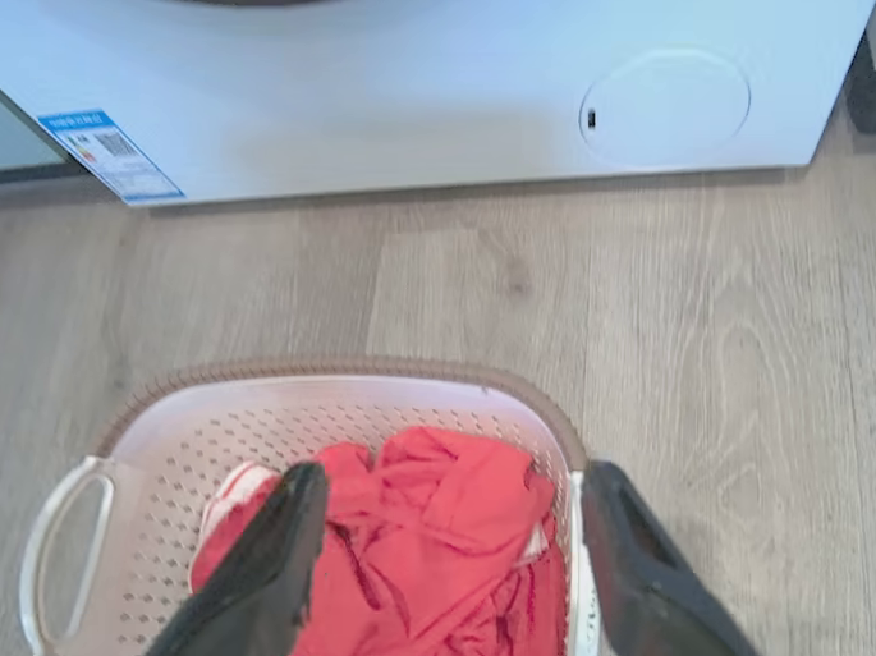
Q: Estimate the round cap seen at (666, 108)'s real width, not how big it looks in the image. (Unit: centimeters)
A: around 11.0 centimeters
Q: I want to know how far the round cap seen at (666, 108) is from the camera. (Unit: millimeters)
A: around 425 millimeters
